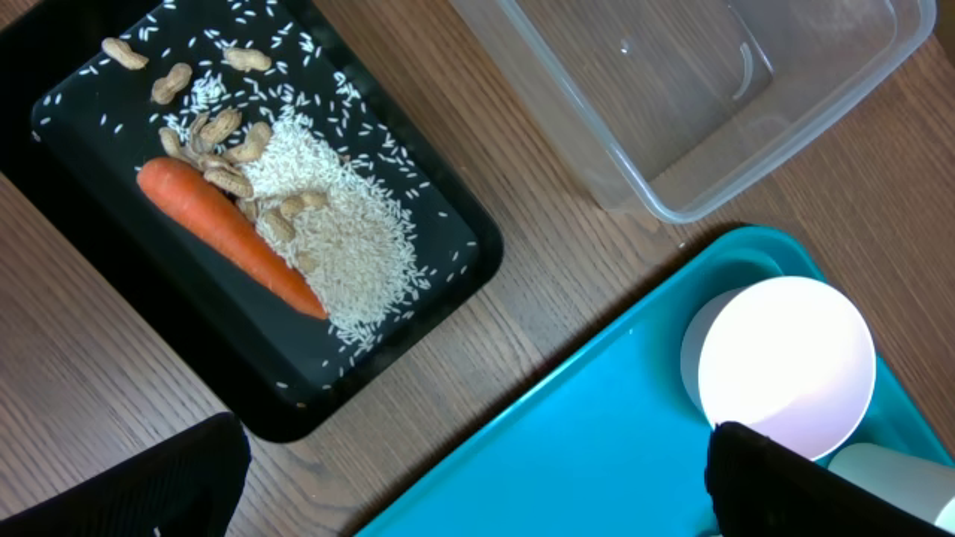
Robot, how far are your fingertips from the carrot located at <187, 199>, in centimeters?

About 26.1 cm.

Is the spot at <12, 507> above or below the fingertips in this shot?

In the shot, the spot at <12, 507> is below the fingertips.

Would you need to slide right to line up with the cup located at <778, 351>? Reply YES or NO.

YES

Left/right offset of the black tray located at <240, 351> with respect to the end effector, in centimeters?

Looks like 15.3 cm left.

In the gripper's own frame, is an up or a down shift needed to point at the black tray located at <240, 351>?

Move down.

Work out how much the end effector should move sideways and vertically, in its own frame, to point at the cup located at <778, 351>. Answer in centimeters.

It's 20.7 cm right and 12.5 cm down in the gripper's frame.

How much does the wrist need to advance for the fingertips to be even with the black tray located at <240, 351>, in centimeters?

Something like 18.4 cm.

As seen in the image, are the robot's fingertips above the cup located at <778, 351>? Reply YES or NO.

NO.

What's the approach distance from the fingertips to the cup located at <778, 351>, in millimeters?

203 mm ahead.

